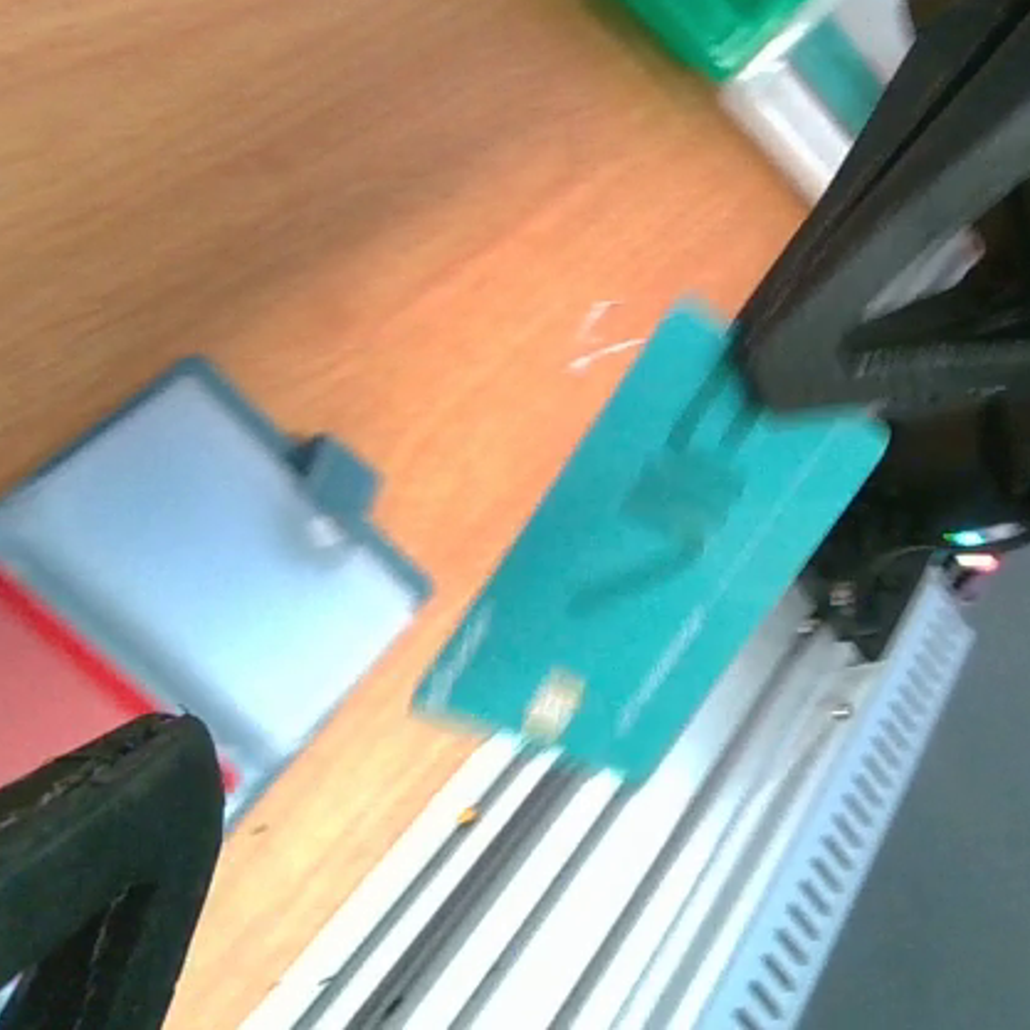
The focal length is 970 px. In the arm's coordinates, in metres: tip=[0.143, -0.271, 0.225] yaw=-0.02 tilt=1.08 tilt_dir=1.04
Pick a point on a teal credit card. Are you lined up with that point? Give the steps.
Teal credit card: pixel (695, 500)
Spot straight below the gripper: (105, 819)
Error right in the picture: about 0.043 m
Error up in the picture: about 0.050 m
Picture right, in the arm's axes = (cos(yaw), sin(yaw)) = (cos(-0.02), sin(-0.02)) = (1.000, -0.020)
Picture up, in the arm's axes = (-sin(yaw), cos(yaw)) = (0.020, 1.000)
Move = error right * picture right + error up * picture up = 0.043 * (1.000, -0.020) + 0.050 * (0.020, 1.000) = (0.044, 0.049) m
Goal = tip + move = (0.143, -0.271) + (0.044, 0.049) = (0.187, -0.222) m
Distance to move = sqrt(0.044^2 + 0.049^2) = 0.066 m
Lined up (within 0.02 m)? 0.066 >= 0.02, so no
